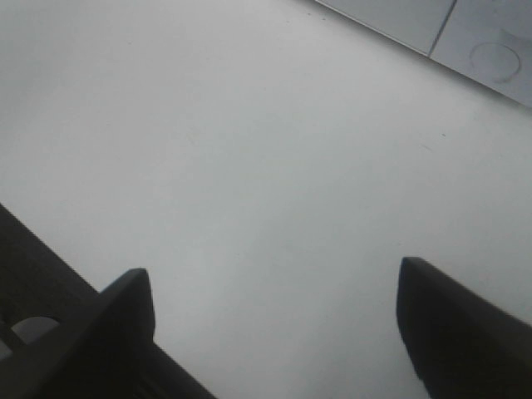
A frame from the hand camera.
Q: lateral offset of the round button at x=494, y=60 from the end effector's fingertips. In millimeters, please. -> right by 166 millimeters
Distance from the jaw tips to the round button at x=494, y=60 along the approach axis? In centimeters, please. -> 20.6 centimeters
